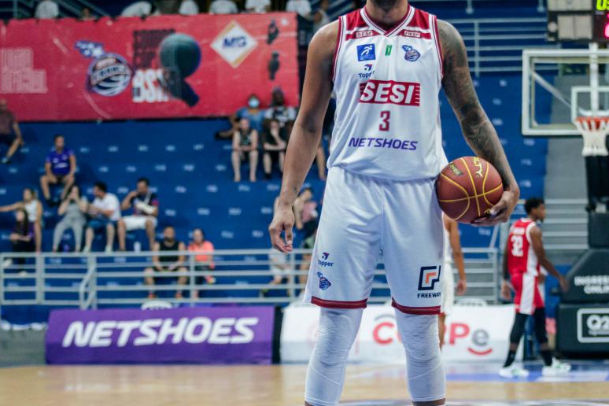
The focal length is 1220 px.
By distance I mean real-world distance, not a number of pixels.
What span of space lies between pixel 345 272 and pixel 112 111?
2141 cm

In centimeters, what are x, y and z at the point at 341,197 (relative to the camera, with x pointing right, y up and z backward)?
(17, 3, -538)

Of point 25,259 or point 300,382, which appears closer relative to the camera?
point 300,382

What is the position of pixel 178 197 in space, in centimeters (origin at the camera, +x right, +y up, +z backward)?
(-251, 10, -2423)

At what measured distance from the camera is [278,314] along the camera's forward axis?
19441 millimetres

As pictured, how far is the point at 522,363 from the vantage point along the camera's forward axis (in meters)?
17.6

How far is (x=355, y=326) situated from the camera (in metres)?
5.40

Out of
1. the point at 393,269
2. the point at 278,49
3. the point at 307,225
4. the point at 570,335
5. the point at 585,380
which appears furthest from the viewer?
the point at 278,49

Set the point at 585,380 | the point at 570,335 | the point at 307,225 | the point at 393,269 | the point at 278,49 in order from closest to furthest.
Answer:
the point at 393,269, the point at 585,380, the point at 570,335, the point at 307,225, the point at 278,49

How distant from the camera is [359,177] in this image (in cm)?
541

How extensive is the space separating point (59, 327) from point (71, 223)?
10.7 ft

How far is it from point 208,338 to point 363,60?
14.4 metres

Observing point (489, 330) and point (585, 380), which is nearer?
point (585, 380)

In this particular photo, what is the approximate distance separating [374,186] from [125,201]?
17.9 metres

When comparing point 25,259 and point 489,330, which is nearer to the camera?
point 489,330

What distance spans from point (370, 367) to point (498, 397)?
6.07 metres

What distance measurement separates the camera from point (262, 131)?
79.1 ft

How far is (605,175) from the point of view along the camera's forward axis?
1799 centimetres

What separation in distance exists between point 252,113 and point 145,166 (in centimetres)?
251

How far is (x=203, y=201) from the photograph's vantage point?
2407cm

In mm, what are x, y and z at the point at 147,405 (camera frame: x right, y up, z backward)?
(-1435, -1852, -11074)

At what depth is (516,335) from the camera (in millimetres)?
14830

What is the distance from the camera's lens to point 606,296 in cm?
1768
